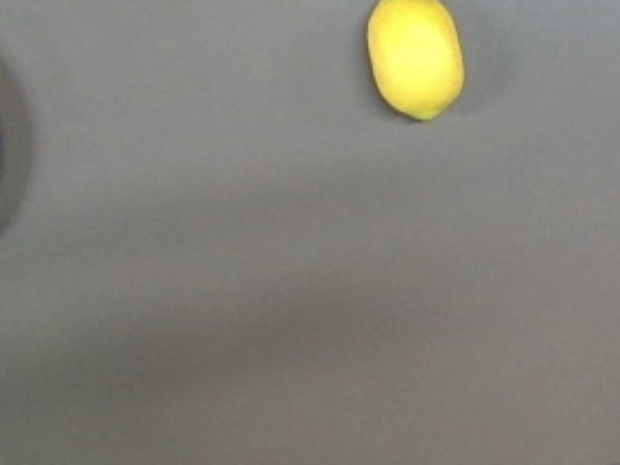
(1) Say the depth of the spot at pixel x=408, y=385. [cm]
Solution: About 66.5 cm.
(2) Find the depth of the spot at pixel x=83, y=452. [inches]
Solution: About 28.0 in.
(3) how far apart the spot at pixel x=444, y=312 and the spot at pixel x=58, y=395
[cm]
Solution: About 29.8 cm.
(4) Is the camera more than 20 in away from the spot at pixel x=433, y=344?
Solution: Yes.
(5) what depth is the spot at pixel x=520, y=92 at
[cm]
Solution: About 60.5 cm.
